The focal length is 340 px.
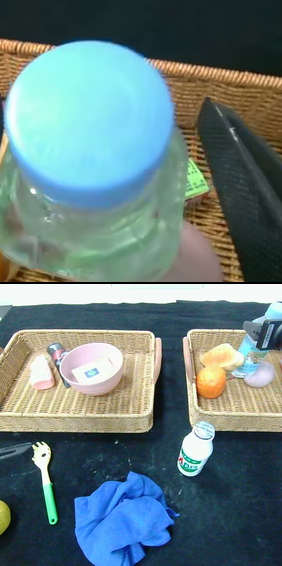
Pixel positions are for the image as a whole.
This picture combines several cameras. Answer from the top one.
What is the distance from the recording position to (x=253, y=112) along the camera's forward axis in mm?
271

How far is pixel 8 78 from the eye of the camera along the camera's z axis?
264 millimetres

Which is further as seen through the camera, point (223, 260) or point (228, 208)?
point (223, 260)

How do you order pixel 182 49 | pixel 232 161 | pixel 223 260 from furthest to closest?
pixel 182 49, pixel 223 260, pixel 232 161

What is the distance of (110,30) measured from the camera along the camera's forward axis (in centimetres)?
34.2

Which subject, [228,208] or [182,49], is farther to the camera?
[182,49]

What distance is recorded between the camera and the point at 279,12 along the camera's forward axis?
379 mm

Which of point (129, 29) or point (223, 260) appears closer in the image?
point (223, 260)

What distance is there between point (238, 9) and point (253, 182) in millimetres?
322

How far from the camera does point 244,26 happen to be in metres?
0.363

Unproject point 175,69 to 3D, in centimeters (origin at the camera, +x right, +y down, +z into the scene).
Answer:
(2.3, -5.0, 24.3)

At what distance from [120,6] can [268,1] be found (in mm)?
158

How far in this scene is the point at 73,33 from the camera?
33.7 cm

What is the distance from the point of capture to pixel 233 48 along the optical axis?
0.346 meters

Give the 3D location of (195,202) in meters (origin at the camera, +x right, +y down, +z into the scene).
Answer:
(0.037, 0.044, 0.253)

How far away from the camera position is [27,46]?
0.237 m

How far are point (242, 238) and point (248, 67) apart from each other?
26.0cm

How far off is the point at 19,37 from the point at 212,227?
25.2cm

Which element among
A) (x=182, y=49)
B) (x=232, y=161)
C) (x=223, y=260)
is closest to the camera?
(x=232, y=161)

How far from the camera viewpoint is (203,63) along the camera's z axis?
13.11 inches

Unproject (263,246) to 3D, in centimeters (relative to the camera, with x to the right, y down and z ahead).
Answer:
(3.0, 2.6, 9.3)

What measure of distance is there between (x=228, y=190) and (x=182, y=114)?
6.70 inches
